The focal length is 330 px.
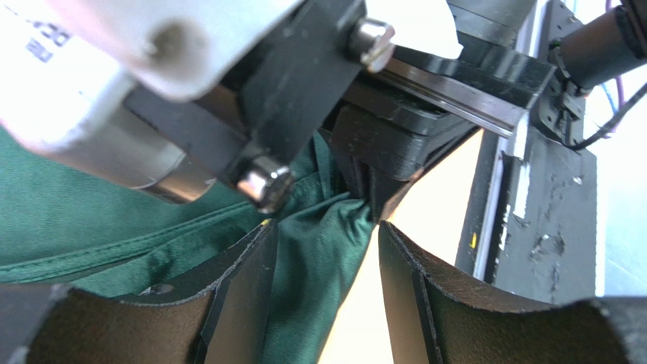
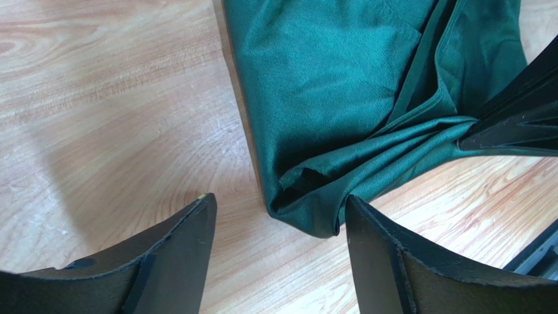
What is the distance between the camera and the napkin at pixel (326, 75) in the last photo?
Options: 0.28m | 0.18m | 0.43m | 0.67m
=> 0.18m
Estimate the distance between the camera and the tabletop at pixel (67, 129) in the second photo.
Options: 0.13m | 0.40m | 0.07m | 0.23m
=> 0.13m
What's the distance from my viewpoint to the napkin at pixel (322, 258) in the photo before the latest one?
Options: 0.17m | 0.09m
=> 0.17m
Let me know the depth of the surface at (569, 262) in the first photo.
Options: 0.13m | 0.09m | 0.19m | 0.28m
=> 0.28m
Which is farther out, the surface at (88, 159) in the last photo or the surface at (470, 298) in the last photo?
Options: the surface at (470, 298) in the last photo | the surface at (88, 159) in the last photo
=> the surface at (88, 159) in the last photo
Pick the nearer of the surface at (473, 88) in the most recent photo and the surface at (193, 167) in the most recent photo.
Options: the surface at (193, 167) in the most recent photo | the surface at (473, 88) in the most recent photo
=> the surface at (193, 167) in the most recent photo
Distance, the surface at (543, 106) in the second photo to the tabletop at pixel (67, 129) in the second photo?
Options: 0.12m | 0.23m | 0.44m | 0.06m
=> 0.23m
